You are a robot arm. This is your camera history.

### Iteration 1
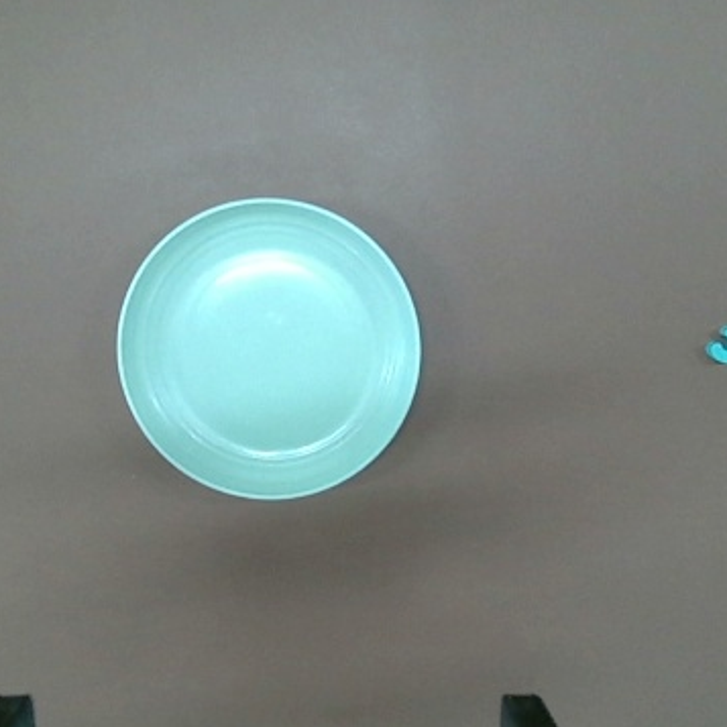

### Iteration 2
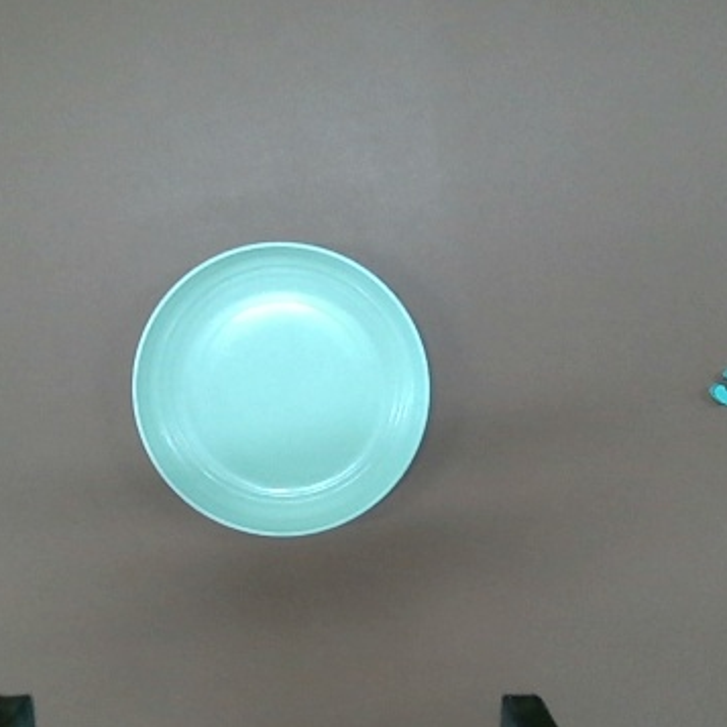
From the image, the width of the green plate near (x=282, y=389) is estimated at 19.9 cm.
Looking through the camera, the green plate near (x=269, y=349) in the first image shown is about 53.3 cm away.
